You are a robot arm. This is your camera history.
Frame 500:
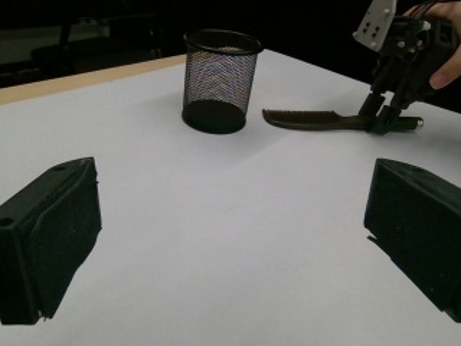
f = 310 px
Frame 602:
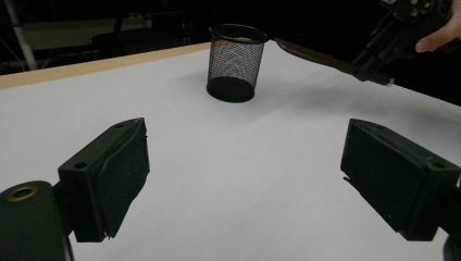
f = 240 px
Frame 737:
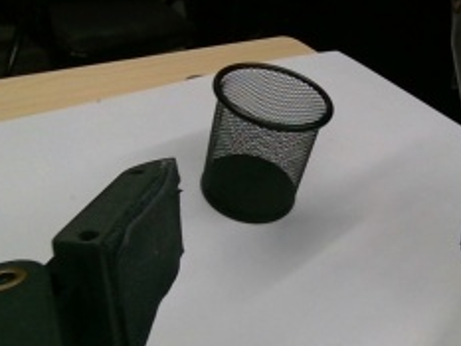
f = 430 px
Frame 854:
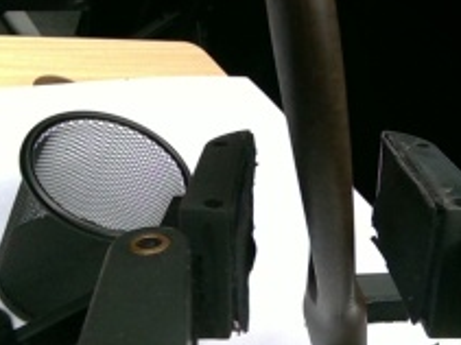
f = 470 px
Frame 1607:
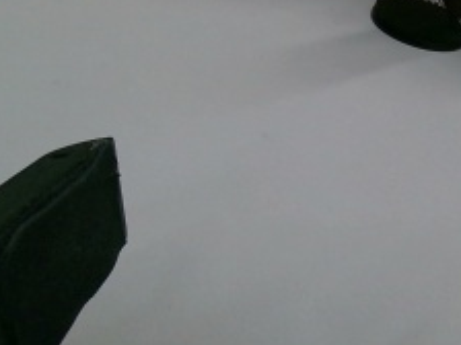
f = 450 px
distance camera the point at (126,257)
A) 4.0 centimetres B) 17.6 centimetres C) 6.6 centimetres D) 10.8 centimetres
B) 17.6 centimetres
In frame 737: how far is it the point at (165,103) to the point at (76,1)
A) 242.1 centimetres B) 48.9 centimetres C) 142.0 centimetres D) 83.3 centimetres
D) 83.3 centimetres
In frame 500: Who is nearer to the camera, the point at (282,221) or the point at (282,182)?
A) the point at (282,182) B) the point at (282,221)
B) the point at (282,221)
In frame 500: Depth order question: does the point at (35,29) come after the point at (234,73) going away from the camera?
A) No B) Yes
B) Yes
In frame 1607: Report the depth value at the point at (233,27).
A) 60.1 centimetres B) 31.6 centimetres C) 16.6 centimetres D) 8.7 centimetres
B) 31.6 centimetres
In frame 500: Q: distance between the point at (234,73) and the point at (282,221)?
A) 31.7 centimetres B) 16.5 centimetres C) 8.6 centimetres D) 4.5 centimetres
B) 16.5 centimetres
